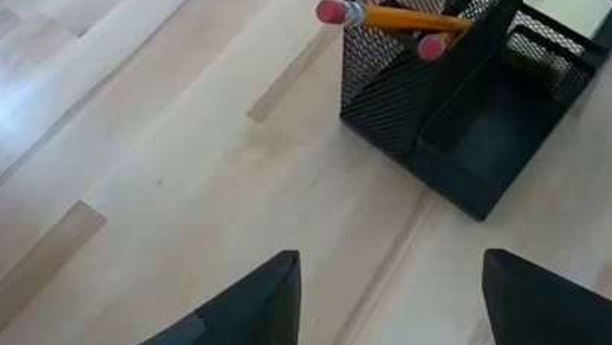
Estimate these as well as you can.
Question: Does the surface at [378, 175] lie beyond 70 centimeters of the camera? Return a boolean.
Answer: False

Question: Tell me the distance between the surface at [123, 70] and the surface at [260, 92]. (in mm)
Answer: 92 millimeters

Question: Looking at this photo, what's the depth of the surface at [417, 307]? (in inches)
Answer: 9.5 inches

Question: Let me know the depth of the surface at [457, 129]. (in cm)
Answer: 28.3 centimeters

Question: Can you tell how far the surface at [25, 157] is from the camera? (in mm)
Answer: 299 millimeters

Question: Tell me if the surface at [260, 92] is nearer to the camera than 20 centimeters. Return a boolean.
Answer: False

